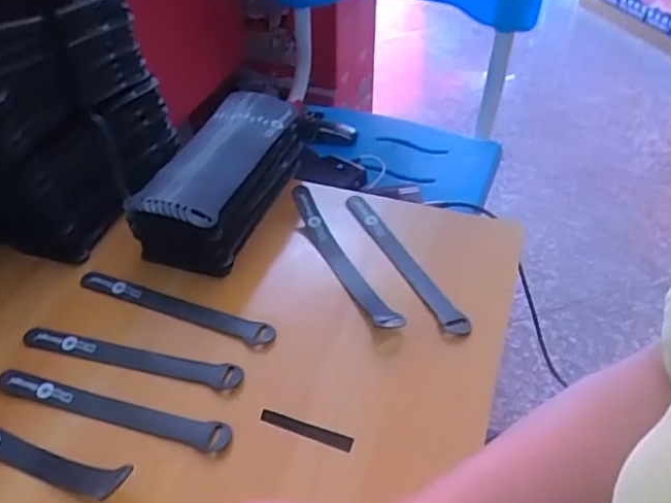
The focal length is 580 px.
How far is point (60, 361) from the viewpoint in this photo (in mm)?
485

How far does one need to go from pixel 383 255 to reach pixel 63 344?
30.4 cm

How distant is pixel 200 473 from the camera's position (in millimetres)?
407

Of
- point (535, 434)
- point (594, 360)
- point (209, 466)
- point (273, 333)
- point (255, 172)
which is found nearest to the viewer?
point (535, 434)

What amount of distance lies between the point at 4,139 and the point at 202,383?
11.37 inches

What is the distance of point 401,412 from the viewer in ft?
1.487

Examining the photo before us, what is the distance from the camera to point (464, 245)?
58.2 cm

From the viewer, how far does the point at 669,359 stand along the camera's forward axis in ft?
1.097

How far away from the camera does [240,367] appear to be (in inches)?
18.47

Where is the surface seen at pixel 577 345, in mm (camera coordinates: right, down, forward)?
(474, 186, 1187)

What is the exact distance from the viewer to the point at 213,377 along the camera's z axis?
0.463 m

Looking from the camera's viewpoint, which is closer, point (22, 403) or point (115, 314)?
point (22, 403)

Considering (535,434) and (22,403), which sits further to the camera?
(22,403)

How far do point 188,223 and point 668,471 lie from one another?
0.381m

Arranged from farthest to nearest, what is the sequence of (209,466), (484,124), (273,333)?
1. (484,124)
2. (273,333)
3. (209,466)

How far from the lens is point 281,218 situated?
0.598 metres

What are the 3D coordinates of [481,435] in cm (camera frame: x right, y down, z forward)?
(10.8, 13.6, 44.1)

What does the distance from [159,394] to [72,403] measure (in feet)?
0.230

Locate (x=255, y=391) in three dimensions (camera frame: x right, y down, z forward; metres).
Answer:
(-0.063, 0.109, 0.451)

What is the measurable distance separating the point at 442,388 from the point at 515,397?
2.126ft

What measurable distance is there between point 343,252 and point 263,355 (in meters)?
0.137

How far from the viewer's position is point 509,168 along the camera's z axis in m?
1.858

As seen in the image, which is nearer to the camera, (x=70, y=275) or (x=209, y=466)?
(x=209, y=466)
